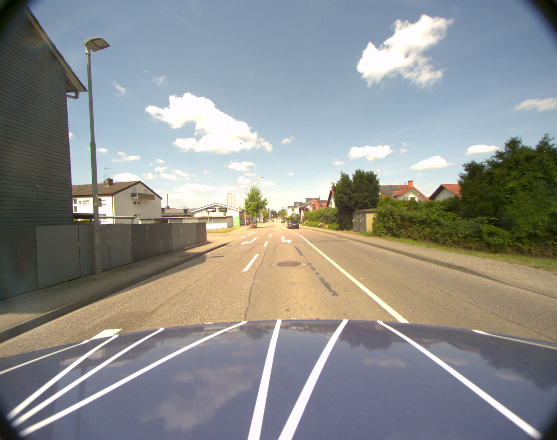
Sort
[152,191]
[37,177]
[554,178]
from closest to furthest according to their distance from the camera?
[37,177] → [554,178] → [152,191]

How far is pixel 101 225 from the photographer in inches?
970

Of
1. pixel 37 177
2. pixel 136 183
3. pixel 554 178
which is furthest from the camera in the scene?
pixel 136 183

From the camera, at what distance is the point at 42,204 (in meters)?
6.87

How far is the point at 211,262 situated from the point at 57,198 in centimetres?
611

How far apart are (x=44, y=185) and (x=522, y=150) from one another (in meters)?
30.3

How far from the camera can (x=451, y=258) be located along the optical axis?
6.99 m

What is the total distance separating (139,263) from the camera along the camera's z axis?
24.6 ft

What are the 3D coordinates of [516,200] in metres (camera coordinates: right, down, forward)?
(15.29, -1.41, 12.62)

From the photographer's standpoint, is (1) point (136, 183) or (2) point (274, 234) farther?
(1) point (136, 183)

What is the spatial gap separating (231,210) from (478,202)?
4688 cm

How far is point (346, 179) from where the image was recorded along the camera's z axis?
2003 centimetres

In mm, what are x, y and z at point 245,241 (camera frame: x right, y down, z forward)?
(-2836, 1589, 16203)

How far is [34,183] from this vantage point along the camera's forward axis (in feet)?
21.9

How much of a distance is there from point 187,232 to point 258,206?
97.0 feet

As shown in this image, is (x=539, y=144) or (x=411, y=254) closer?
(x=411, y=254)

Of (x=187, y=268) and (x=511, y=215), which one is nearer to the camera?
(x=187, y=268)

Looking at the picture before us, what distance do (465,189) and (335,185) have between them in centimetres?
1069

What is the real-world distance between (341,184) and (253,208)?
2161cm

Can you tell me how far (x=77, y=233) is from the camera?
522cm

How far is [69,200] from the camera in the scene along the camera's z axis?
7726mm

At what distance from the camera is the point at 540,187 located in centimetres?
1232

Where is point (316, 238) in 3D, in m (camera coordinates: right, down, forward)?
(3.14, 1.38, 16.48)
